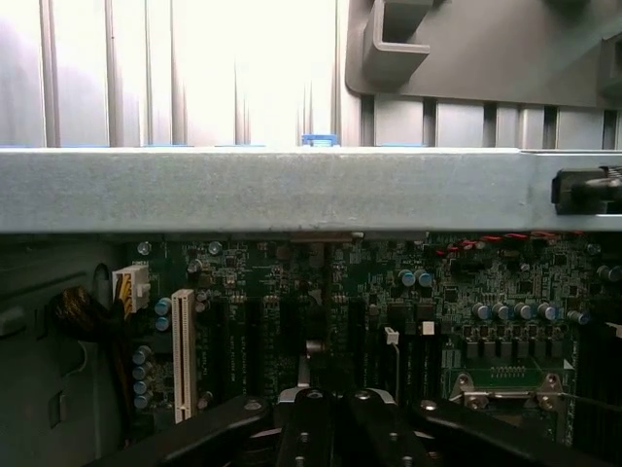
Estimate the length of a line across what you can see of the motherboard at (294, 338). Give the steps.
True size: about 27.2 cm
Endpoints: (133, 338), (577, 338)
Size in pixels = 577 - 133 = 444 px
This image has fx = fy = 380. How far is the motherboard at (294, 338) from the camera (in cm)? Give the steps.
Depth = focal length * true size / size in pixels = 380 * 27.2 / 444 = 23.3 cm
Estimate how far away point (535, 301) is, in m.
0.232
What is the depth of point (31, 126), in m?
0.231
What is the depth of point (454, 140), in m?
0.243
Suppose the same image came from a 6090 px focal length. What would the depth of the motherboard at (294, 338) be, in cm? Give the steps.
Depth = focal length * true size / size in pixels = 6090 * 27.2 / 444 = 373.1 cm
